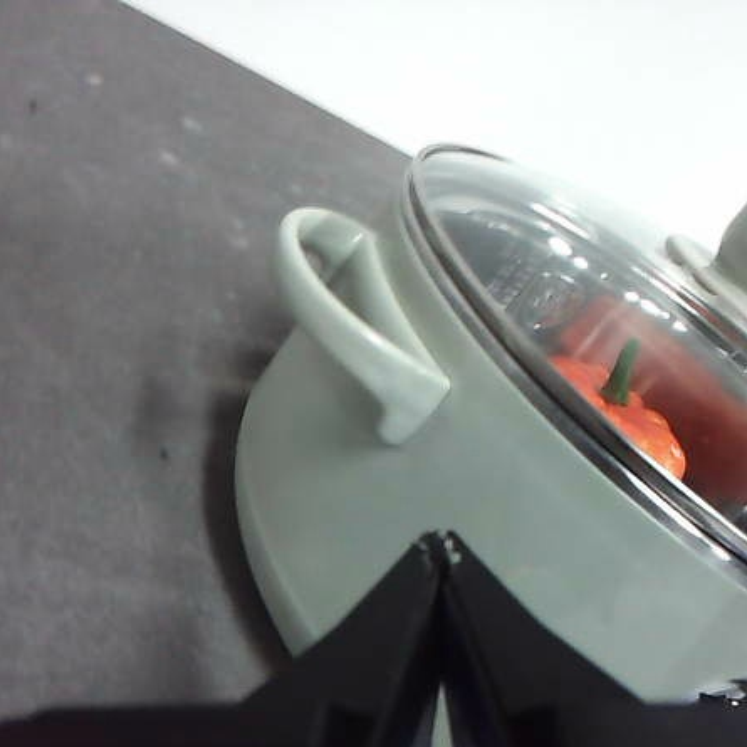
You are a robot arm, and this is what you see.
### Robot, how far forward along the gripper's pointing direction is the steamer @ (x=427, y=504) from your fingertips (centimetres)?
6.6 cm

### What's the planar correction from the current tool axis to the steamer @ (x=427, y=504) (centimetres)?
Left: 0.3 cm, down: 2.5 cm

